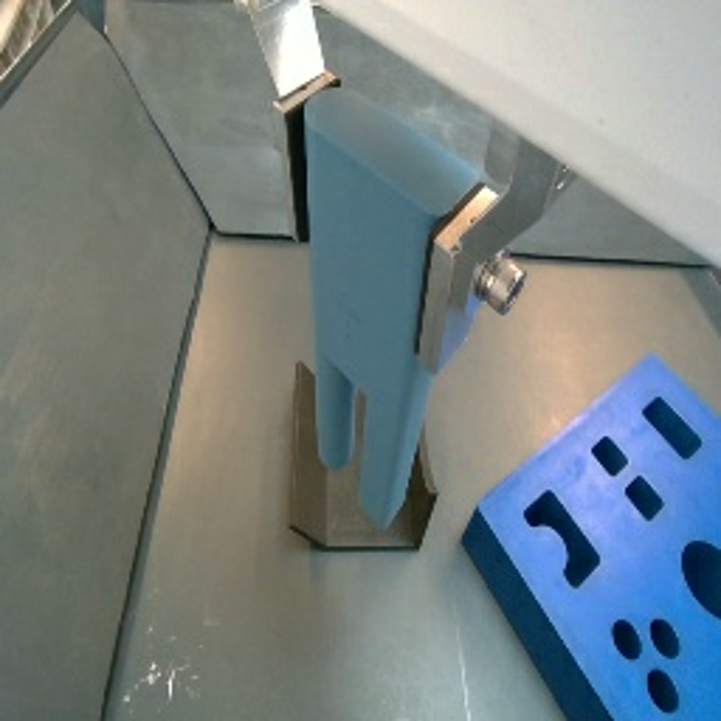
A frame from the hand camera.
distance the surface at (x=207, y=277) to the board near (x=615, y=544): 43.7 centimeters
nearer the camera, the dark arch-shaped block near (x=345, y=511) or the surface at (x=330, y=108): the surface at (x=330, y=108)
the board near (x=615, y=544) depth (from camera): 31.9 centimeters
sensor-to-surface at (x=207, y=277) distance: 50.0 centimeters
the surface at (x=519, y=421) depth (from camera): 42.8 centimeters
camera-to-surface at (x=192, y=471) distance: 38.2 centimeters
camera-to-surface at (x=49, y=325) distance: 34.1 centimeters
